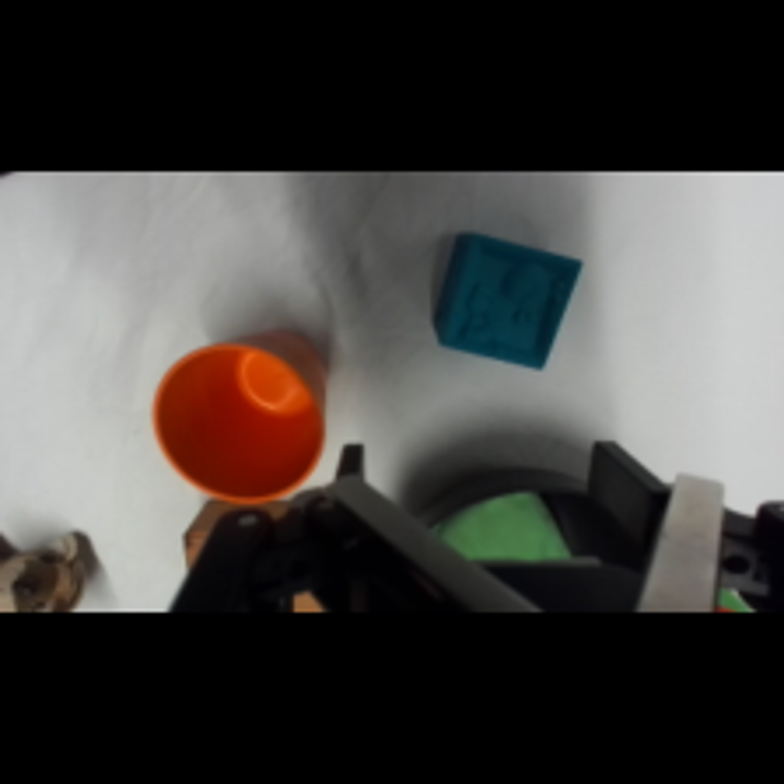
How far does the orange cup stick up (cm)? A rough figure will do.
8 cm
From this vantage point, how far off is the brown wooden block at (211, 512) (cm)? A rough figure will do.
28 cm
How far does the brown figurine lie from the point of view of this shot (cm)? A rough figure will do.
28 cm
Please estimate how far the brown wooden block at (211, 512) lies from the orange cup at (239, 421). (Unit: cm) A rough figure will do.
8 cm
